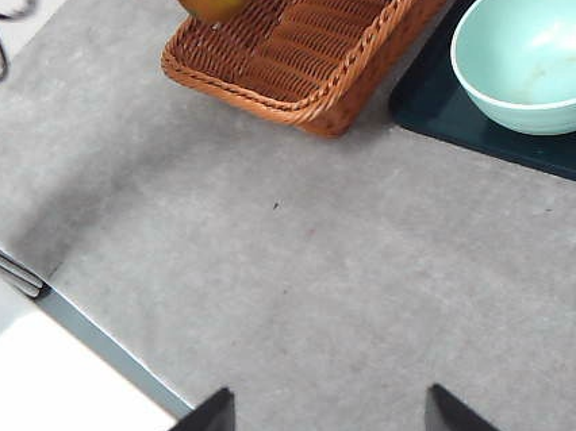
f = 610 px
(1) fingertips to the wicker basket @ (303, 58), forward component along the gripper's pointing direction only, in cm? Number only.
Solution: 44.1
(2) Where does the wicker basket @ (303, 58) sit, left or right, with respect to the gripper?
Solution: left
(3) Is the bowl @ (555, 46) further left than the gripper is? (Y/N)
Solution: N
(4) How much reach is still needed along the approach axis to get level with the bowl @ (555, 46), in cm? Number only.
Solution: 33.4
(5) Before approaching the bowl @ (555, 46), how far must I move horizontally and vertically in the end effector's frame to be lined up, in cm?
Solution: 15.4 right, then 5.7 up
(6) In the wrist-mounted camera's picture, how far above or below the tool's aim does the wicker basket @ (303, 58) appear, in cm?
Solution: 4.5 up
